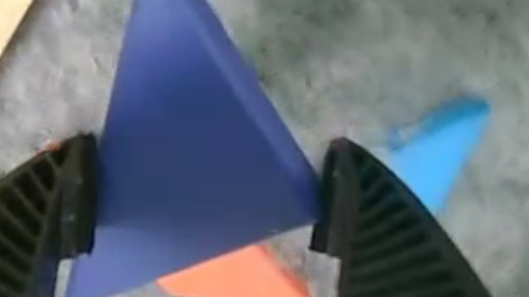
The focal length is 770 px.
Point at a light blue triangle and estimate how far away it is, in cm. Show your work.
Pixel: (441, 145)
Opposite edges: (407, 126), (466, 160)
Apparent size = √((466 - 407)² + (160 - 126)²) = 68 px
Physical size ≈ 1.4 cm
Depth = focal length · physical size / apparent size = 770 · 1.4 / 68 = 15.9 cm
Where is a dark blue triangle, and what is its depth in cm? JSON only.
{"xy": [186, 145], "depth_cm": 11.1}
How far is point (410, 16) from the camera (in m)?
0.161
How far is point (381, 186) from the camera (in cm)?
11.3
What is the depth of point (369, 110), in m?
0.172
